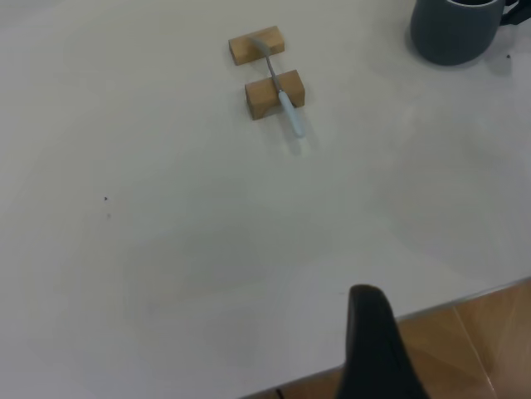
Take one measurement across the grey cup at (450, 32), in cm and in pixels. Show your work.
True span ≈ 8.5 cm
Edge pixels: (411, 32), (494, 32)
Span in pixels = 494 - 411 = 83 px
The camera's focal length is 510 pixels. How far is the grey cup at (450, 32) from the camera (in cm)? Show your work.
Depth = focal length * true span / span in pixels = 510 * 8.5 / 83 = 52.2 cm
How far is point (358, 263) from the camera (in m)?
0.474
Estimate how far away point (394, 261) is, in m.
0.472
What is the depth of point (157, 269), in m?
0.485
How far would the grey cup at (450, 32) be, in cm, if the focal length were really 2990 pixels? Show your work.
Depth = focal length * true span / span in pixels = 2990 * 8.5 / 83 = 306.2 cm
